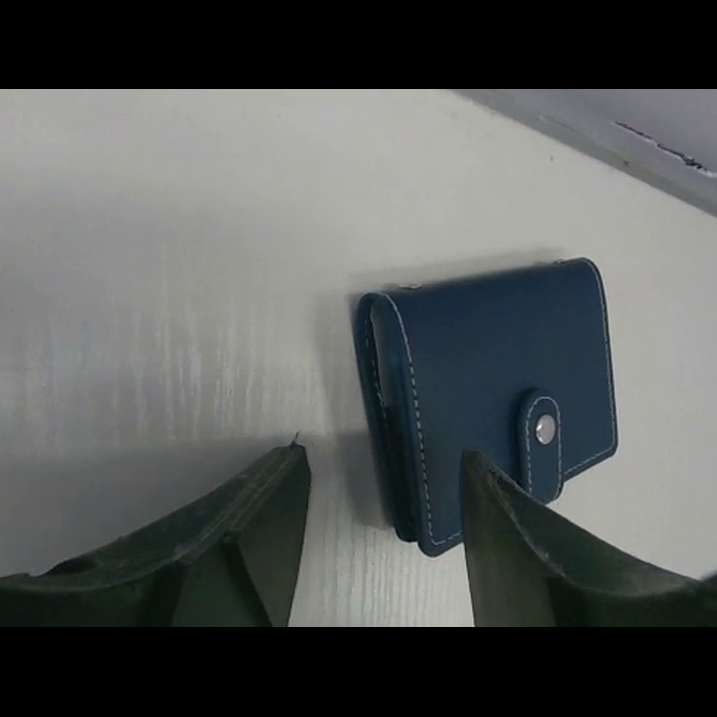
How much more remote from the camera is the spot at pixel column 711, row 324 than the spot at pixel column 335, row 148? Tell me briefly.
Roughly 13.8 centimetres.

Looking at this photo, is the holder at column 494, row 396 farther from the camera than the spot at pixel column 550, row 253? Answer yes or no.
No.

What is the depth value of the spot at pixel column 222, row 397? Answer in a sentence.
I'd say 15.0 centimetres.

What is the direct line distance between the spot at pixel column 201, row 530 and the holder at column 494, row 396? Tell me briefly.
Somewhere around 11.0 centimetres.

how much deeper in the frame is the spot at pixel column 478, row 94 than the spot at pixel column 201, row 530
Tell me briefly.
Around 11.0 centimetres deeper.

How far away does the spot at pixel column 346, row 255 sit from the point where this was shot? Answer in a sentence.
The depth is 17.0 centimetres.

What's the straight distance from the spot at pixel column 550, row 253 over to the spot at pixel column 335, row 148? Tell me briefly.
Around 10.1 centimetres, point to point.

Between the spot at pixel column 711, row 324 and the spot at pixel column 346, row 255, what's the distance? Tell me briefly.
24.1 centimetres

